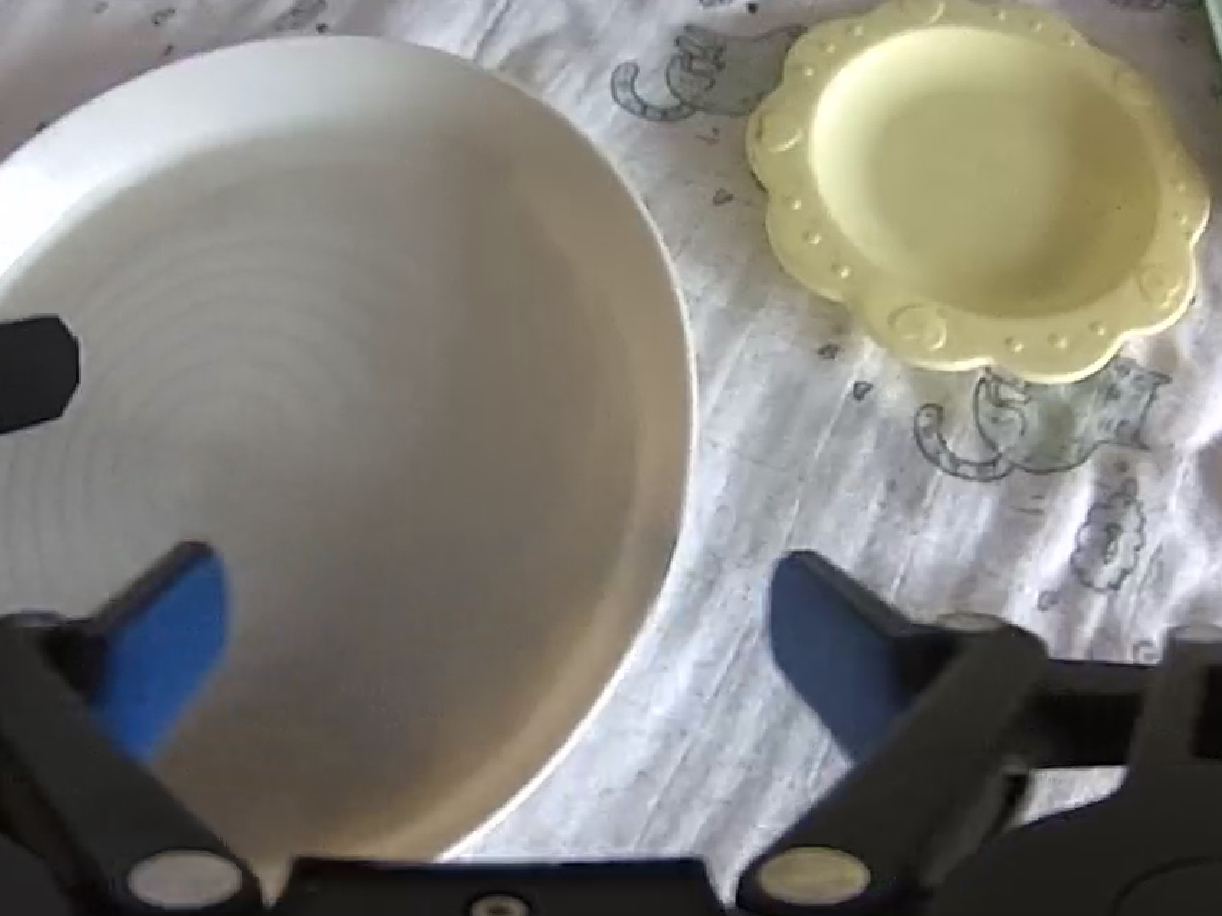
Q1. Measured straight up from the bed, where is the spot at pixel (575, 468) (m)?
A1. 0.016

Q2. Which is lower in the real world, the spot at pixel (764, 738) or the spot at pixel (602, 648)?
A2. spot at pixel (764, 738)

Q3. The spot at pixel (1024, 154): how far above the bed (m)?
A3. 0.000

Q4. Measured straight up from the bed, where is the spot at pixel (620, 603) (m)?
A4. 0.024

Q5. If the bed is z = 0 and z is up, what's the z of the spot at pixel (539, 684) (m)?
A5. 0.022

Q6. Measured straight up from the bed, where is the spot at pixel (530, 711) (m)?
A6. 0.022

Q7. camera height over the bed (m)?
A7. 0.185

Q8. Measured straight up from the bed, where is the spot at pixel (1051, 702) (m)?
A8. 0.095

